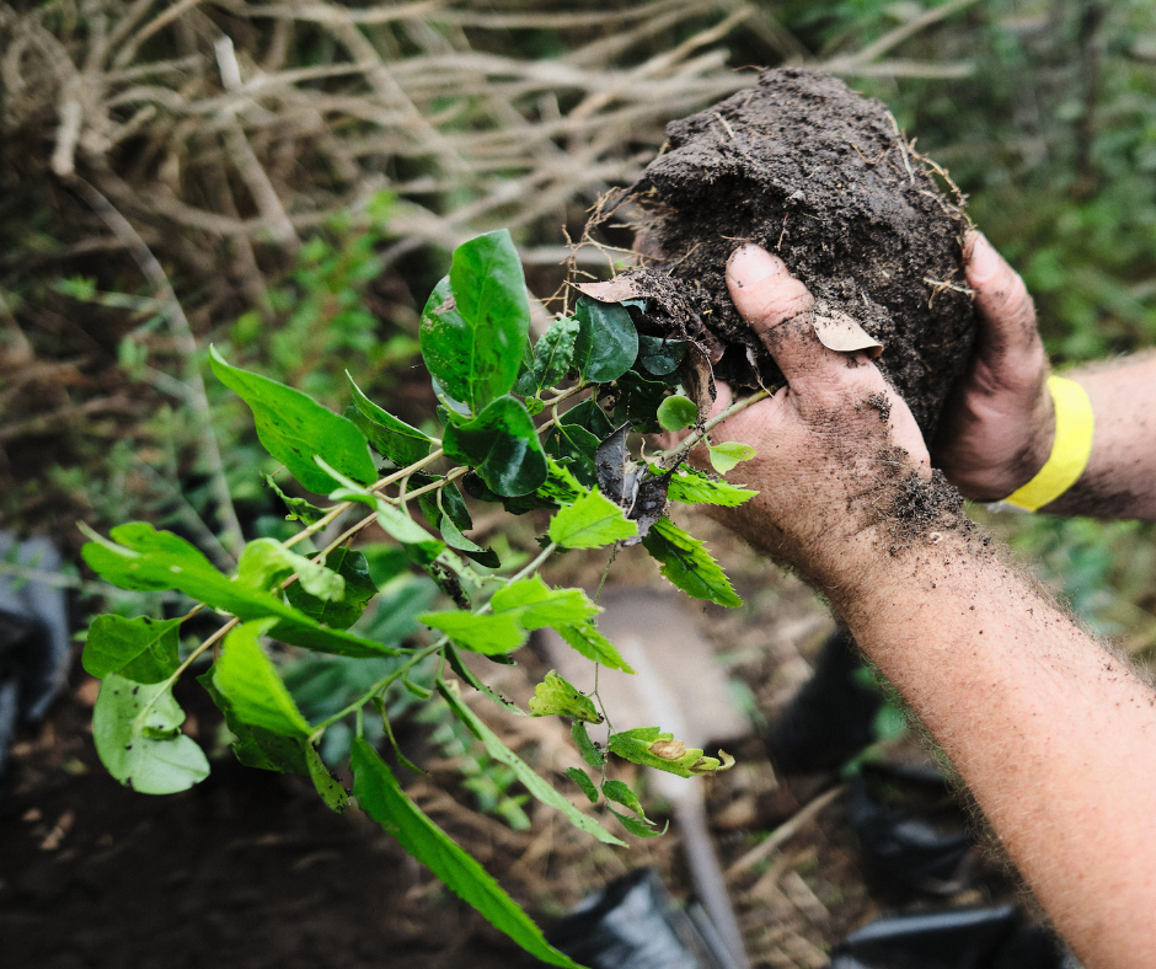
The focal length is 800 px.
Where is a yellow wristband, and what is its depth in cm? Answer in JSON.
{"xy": [1061, 446], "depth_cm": 45.3}
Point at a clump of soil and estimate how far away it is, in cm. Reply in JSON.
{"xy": [818, 228], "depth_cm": 33.1}
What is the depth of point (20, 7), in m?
0.611
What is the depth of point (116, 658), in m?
0.241
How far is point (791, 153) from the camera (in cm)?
34.1
